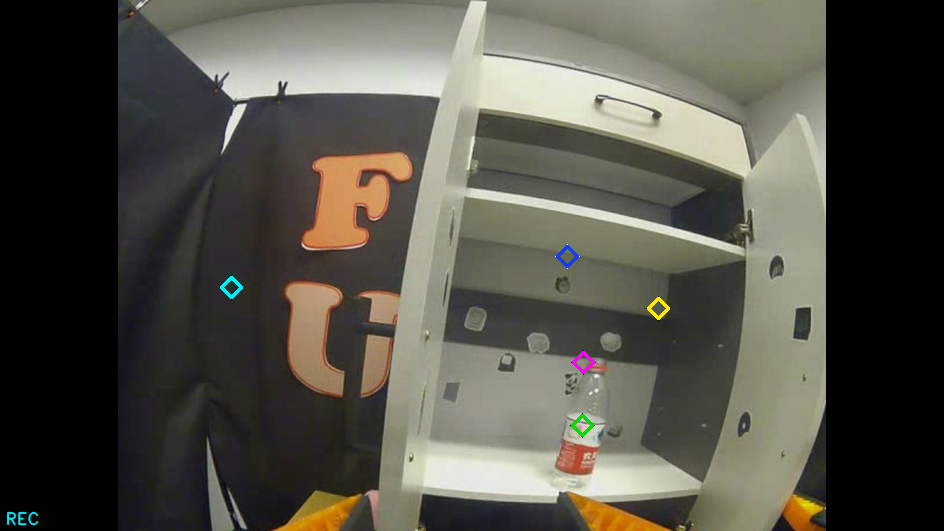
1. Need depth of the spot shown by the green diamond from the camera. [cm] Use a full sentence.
The distance from the camera to the spot shown by the green diamond is 45.3 cm.
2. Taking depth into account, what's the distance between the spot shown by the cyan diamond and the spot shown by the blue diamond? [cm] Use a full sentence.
The actual distance between the spot shown by the cyan diamond and the spot shown by the blue diamond is close to 83.7 cm.
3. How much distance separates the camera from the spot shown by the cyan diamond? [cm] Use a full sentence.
Looking through the camera, the spot shown by the cyan diamond is about 83.0 cm away.
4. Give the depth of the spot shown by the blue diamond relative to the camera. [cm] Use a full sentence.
Seen from the camera, the spot shown by the blue diamond lies at a depth of 79.4 cm.
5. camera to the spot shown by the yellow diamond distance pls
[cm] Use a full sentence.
The distance from the camera to the spot shown by the yellow diamond comes out to 77.4 cm.
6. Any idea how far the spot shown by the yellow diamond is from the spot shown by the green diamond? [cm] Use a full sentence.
Taking depth into account, the spot shown by the yellow diamond and the spot shown by the green diamond are 44.5 cm apart.
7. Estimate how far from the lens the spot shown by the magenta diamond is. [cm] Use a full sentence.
In this image, the depth of the spot shown by the magenta diamond is roughly 73.9 cm.
